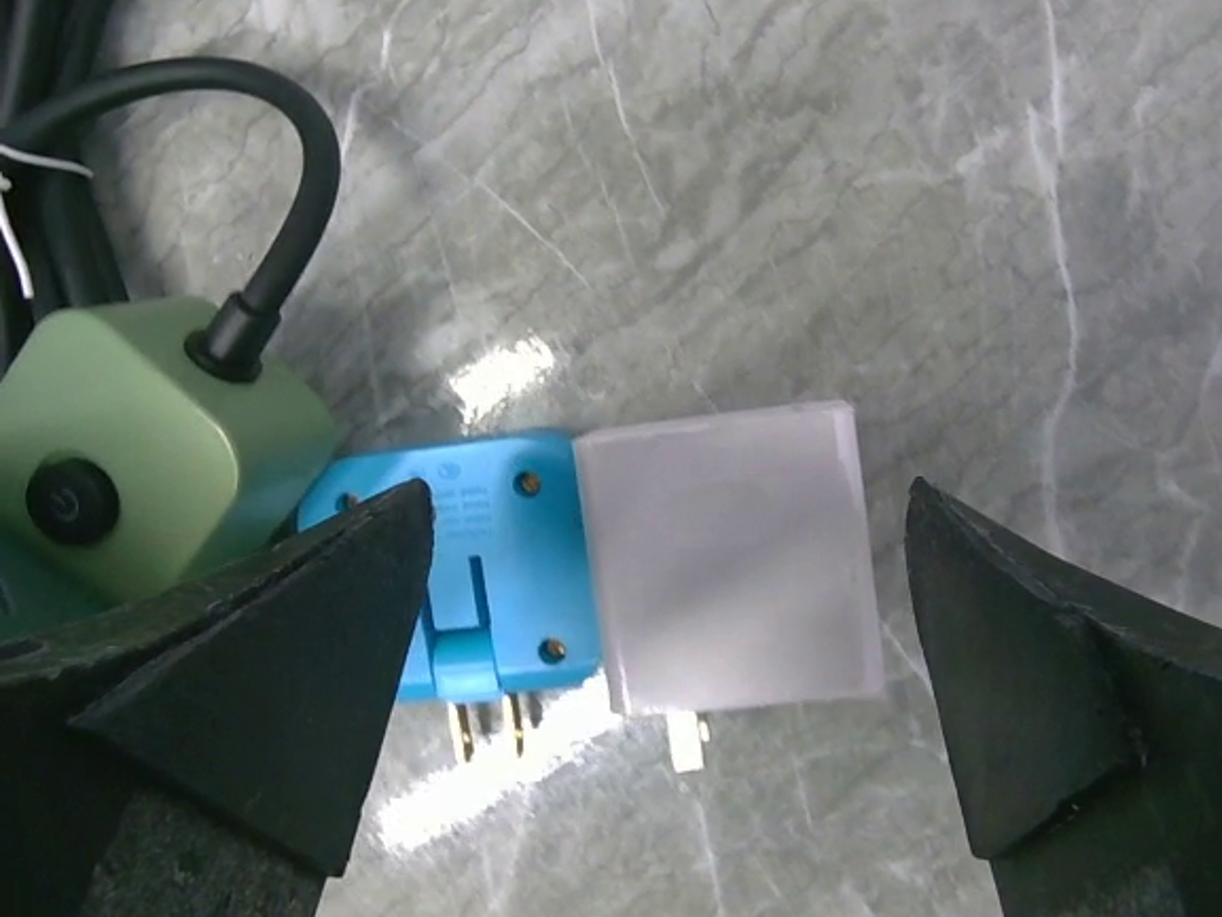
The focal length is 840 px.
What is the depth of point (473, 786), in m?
0.197
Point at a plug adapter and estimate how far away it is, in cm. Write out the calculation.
Pixel: (153, 471)
Edges: (56, 566), (200, 370)
Size in pixels = √((200 − 56)² + (566 − 370)²) = 243 px
Physical size ≈ 4.3 cm
Depth = focal length × physical size ÷ size in pixels = 840 × 4.3 ÷ 243 = 14.9 cm
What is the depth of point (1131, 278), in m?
0.175
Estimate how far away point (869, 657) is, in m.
0.158
